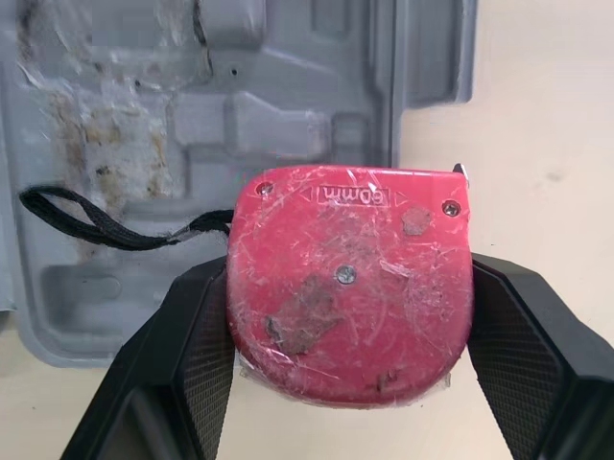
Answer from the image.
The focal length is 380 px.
Looking at this photo, would you say the spot at x=144, y=205 is nearer to the camera than the red tape measure @ x=350, y=283? Reply YES or NO. -> NO
In terms of distance to the camera, which is greater: the spot at x=342, y=178 or the spot at x=60, y=133? -> the spot at x=60, y=133
Need depth of the spot at x=100, y=135 from the camera. -> approx. 12.1 cm
What's the spatial distance between the red tape measure @ x=350, y=283 and the spot at x=403, y=325? -> approx. 1.4 cm
Compute the depth of the spot at x=232, y=17 in camera coordinates. -> approx. 11.9 cm
Estimate the true distance between the spot at x=144, y=205 and the spot at x=14, y=277. -> approx. 4.3 cm
Determine whether the spot at x=403, y=325 is located at a distance greater than 20 cm from the camera. Reply YES or NO. -> NO
